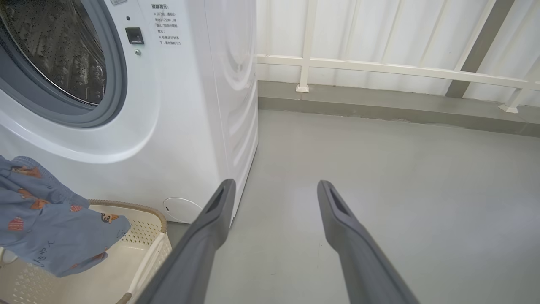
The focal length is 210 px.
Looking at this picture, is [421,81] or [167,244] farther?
[421,81]

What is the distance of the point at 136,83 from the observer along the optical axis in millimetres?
319

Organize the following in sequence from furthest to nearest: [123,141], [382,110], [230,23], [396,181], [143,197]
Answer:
[382,110] → [396,181] → [143,197] → [123,141] → [230,23]

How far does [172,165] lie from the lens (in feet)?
1.295

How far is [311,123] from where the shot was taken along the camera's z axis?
90.8 cm

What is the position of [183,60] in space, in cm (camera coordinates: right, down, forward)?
(-11.4, -12.2, 27.0)

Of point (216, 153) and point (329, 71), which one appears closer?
point (216, 153)

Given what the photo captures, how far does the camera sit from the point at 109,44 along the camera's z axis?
284mm

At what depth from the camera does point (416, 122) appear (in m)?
0.931

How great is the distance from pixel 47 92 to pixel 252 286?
59.4cm

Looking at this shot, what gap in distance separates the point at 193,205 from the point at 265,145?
390 mm

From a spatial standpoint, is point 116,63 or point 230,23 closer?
point 116,63

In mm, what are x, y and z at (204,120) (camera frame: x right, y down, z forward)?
(-102, -50, 325)

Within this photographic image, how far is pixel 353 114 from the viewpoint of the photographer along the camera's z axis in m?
0.969

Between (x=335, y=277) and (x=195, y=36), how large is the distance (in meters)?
0.497

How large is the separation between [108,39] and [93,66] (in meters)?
0.415

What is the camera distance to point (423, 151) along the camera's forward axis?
76.6 cm

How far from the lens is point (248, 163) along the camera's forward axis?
25.33 inches

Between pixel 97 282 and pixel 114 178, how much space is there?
0.742 feet

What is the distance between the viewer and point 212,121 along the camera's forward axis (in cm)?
33.8

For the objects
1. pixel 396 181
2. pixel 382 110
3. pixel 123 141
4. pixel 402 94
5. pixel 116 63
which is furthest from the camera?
pixel 402 94

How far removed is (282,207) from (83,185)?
0.496m

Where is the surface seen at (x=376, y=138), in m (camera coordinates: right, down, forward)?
(0.432, -0.058, 0.832)
